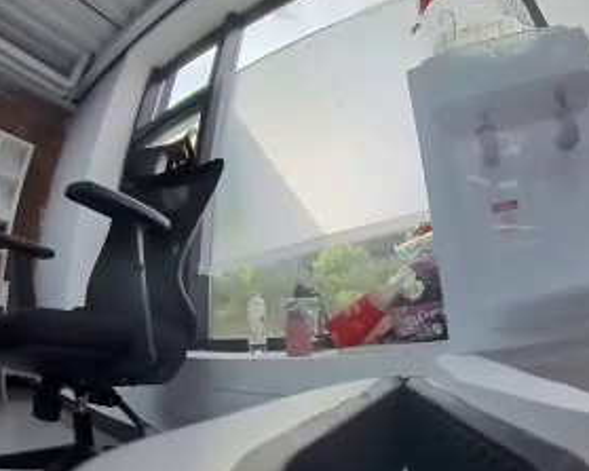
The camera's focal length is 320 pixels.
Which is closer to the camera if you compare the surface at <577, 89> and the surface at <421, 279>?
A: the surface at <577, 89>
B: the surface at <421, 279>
A
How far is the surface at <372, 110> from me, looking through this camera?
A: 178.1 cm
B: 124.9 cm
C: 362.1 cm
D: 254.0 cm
B
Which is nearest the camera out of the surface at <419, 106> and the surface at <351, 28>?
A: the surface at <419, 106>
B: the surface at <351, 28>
A
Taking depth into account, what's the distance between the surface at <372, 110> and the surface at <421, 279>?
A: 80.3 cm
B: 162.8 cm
A
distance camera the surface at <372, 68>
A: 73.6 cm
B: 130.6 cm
B
